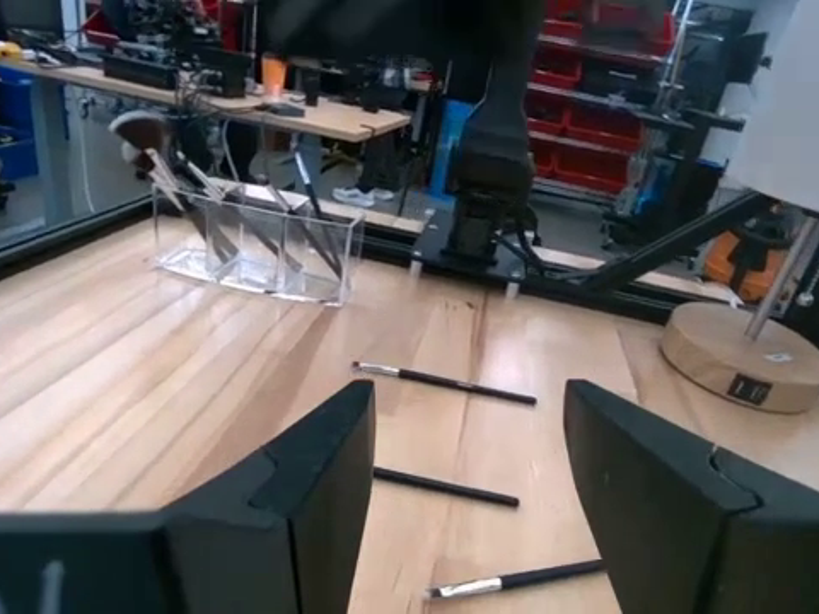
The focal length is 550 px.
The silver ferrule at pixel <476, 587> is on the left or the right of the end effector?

For the silver ferrule at pixel <476, 587>, it's right.

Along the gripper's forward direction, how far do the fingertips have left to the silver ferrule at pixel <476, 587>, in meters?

Approx. 0.103 m.

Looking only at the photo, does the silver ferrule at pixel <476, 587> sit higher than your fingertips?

No.

